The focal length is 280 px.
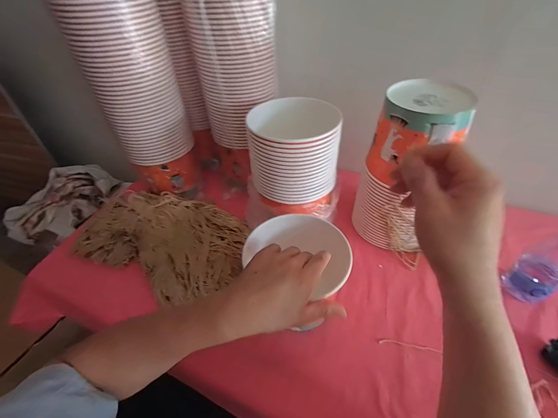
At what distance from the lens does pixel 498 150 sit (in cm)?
61.9

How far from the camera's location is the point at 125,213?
0.568 meters

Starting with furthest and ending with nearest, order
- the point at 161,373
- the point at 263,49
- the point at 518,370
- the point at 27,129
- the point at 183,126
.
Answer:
the point at 27,129 → the point at 183,126 → the point at 263,49 → the point at 161,373 → the point at 518,370

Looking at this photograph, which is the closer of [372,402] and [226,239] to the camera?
[372,402]

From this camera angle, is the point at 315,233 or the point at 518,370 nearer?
the point at 518,370

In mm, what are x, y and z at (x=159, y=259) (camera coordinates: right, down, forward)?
(-232, 99, 535)

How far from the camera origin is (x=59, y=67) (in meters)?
1.187

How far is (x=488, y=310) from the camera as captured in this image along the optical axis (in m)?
0.234

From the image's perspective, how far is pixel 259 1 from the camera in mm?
472

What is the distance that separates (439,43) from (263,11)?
42.6cm

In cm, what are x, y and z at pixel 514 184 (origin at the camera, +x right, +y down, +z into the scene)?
(52.5, -5.5, 61.7)

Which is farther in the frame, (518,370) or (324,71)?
(324,71)

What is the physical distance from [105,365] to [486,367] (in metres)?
0.405

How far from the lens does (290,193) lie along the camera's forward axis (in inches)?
19.66

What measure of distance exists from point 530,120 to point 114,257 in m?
0.906

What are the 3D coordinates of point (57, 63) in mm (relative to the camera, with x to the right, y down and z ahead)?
(-939, -617, 1171)

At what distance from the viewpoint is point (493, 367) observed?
0.775ft

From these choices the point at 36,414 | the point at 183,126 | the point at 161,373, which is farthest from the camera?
the point at 183,126

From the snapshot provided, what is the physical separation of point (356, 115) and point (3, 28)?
3.949ft

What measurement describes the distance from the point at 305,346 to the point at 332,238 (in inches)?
8.63

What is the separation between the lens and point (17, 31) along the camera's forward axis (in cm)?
97.8

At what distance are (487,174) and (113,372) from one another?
1.482 feet

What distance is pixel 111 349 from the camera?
1.138 feet
